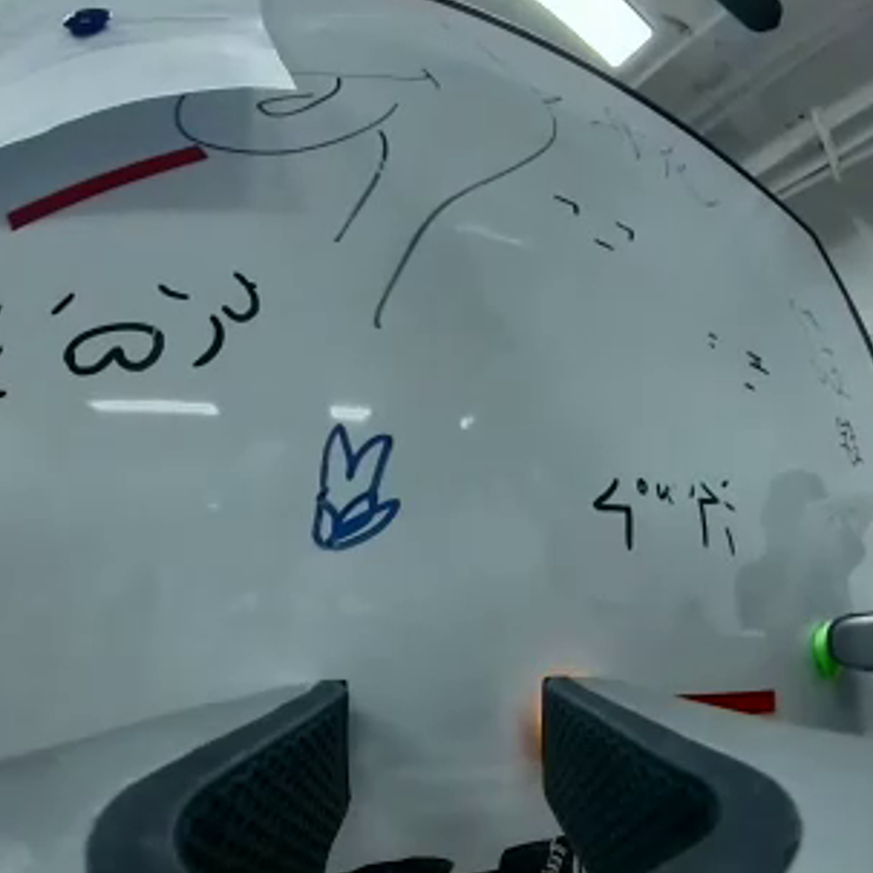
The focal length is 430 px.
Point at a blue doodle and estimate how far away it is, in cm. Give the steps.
Position in the image: (352, 511)
Endpoints: (351, 547), (367, 441)
Size in pixels = √((367 − 351)² + (547 − 441)²) = 107 px
Actual size ≈ 3.2 cm
Distance = focal length × actual size / size in pixels = 430 × 3.2 / 107 = 12.9 cm
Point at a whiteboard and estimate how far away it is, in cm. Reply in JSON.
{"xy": [422, 378], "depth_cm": 14.4}
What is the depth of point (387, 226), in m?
0.162
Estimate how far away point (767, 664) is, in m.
0.166
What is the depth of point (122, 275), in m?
0.115
